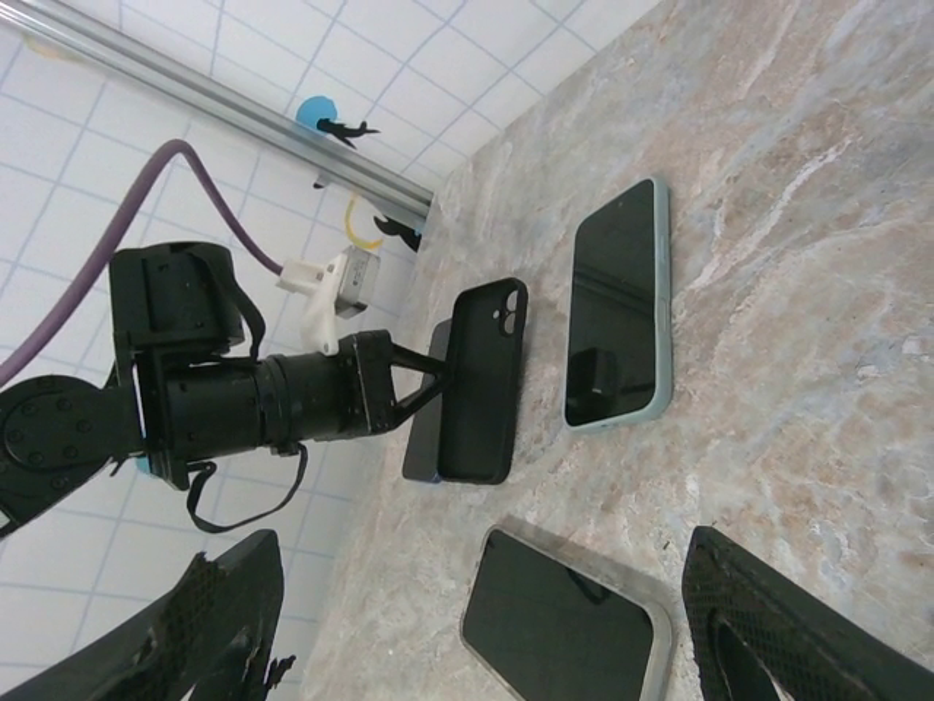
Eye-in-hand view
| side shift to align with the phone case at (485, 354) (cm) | right: 0.4 |
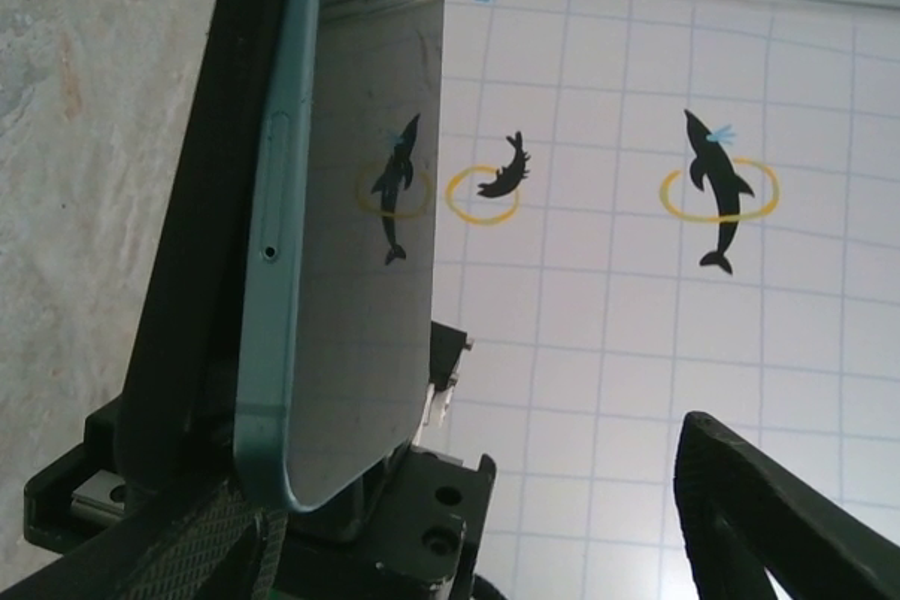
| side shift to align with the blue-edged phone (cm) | left: 2.3 |
